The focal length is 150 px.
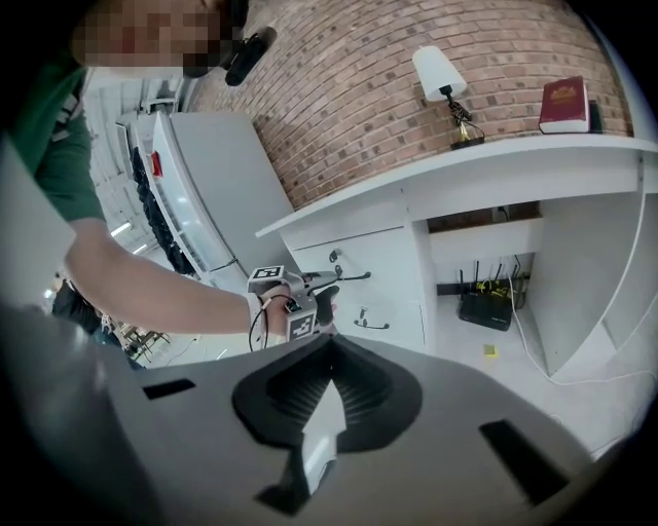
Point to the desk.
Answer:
[482, 165]

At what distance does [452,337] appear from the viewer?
57.1 centimetres

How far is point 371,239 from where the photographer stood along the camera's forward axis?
291 millimetres

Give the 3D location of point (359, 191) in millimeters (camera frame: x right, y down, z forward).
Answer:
(36, -88, 190)

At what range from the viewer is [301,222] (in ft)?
1.147

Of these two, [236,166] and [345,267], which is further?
[236,166]

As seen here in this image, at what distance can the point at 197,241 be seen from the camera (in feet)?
2.279

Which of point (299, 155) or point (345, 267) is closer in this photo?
point (345, 267)

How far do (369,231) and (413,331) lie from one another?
297 mm

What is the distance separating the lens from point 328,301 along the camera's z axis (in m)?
0.323

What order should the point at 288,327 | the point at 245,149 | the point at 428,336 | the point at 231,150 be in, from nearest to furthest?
the point at 288,327 → the point at 428,336 → the point at 231,150 → the point at 245,149

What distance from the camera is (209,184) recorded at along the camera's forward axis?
55.6 centimetres

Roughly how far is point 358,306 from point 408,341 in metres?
0.190

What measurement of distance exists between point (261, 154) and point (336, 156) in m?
0.468

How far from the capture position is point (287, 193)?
1.009m

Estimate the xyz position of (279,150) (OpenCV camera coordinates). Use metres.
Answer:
(-0.333, -0.691, 0.844)

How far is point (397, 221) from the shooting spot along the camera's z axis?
0.805 feet

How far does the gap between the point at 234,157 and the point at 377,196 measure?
0.839 meters
